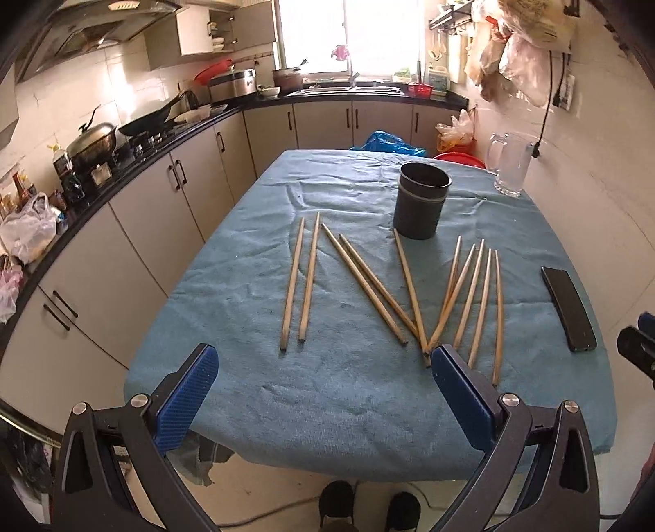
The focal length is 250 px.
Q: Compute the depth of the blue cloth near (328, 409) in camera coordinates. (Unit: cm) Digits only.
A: 21.6
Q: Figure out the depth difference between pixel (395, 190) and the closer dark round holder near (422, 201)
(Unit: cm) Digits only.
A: 16.5
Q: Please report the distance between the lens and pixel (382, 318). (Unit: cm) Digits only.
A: 29.0
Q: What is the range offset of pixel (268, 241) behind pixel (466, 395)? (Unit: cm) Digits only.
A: 32.1
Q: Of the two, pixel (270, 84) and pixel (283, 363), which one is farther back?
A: pixel (270, 84)
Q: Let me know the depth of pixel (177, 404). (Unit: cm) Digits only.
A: 7.0
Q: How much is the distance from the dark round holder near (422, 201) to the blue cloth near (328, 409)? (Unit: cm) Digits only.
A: 29.3
